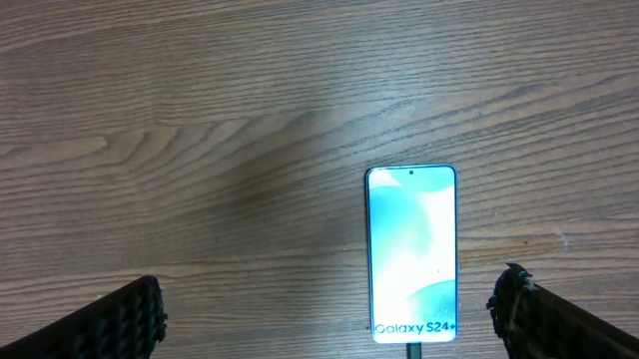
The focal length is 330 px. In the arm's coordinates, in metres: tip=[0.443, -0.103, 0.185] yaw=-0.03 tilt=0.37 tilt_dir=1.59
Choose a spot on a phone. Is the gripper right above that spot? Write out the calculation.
Phone: at (411, 190)
Going straight down, the gripper lands at: (323, 201)
Offset right in the picture ≈ 0.074 m
Offset up in the picture ≈ 0.011 m
Picture right, in the arm's axes = (cos(yaw), sin(yaw)) = (cos(-0.03), sin(-0.03)) = (1.000, -0.030)
Picture up, in the arm's axes = (-sin(yaw), cos(yaw)) = (0.030, 1.000)
Move = offset right × picture right + offset up × picture up = 0.074 × (1.000, -0.030) + 0.011 × (0.030, 1.000) = (0.074, 0.009) m
Goal = tip + move = (0.443, -0.103) + (0.074, 0.009) = (0.517, -0.094) m
Distance to move = √(0.074² + 0.009²) = 0.075 m
Lined up (within 0.02 m)? 0.075 ≥ 0.02, so no
